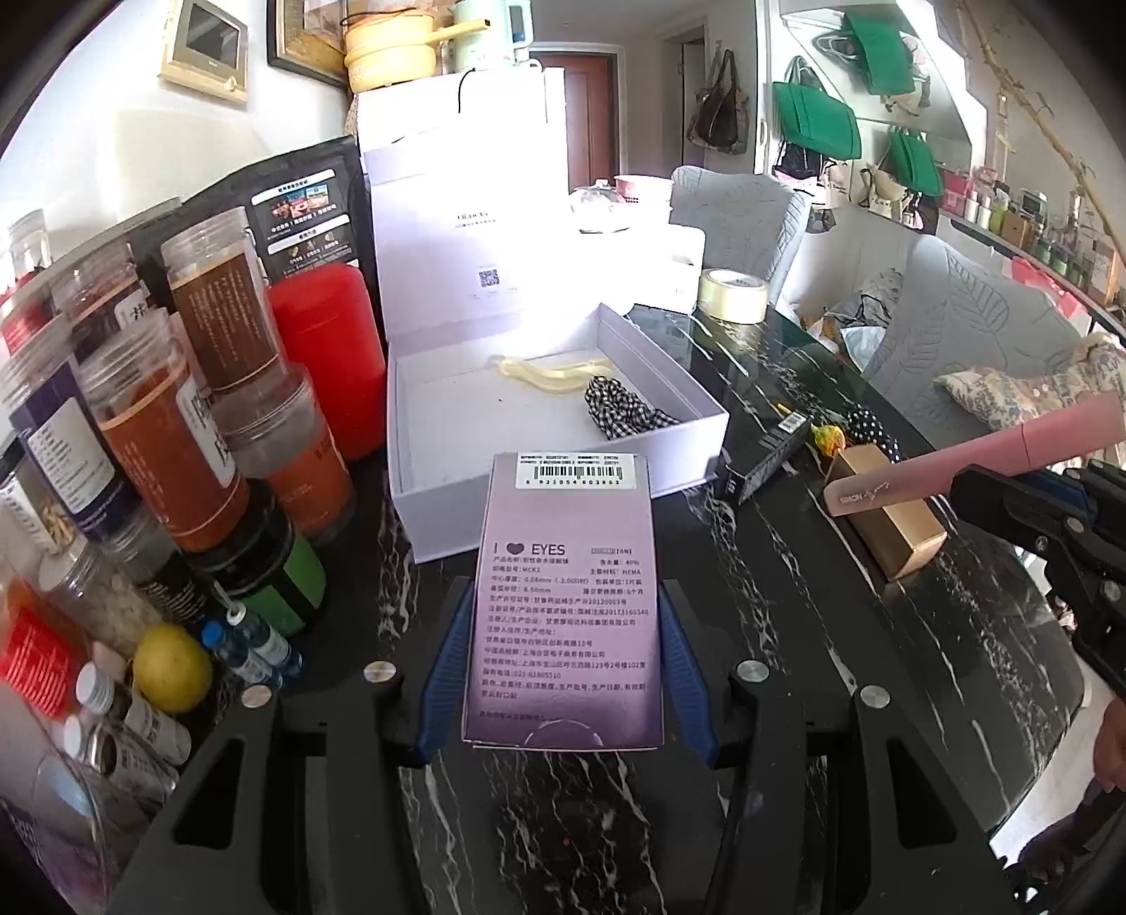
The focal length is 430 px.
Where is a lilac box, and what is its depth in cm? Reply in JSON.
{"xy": [564, 659], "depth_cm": 10.3}
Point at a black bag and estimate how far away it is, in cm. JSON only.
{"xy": [717, 125], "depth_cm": 155.2}
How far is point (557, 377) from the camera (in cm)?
38.4
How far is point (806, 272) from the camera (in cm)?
184.2
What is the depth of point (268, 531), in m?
0.191
